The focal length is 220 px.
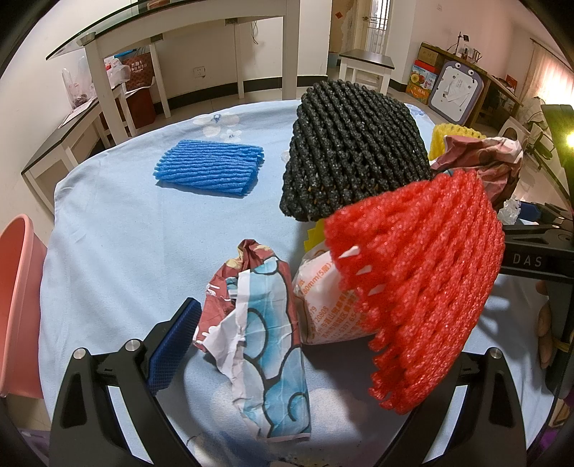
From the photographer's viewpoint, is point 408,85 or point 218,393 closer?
point 218,393

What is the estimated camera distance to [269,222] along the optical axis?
152 mm

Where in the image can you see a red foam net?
(423,280)

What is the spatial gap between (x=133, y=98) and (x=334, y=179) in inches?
68.79

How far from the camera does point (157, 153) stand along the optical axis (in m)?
0.191

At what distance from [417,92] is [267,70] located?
1.705 meters

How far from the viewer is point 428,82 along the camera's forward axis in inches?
63.57

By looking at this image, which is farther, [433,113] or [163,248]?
[433,113]

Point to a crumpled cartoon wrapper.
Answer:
(266, 345)

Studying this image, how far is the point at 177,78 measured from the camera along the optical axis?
3.997 ft

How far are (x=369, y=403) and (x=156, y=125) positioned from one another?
1769 millimetres

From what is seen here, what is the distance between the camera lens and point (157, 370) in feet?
0.200

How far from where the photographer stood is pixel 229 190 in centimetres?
16.6

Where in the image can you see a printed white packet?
[323,305]

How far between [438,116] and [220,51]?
212.5 centimetres

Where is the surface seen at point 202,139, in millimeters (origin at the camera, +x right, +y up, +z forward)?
(-89, 101, 204)

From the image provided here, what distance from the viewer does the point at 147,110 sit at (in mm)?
1207

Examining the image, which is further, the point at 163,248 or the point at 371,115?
the point at 163,248

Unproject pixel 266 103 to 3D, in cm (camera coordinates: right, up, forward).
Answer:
(-2.6, 15.8, 22.9)

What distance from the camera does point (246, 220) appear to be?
15.3cm
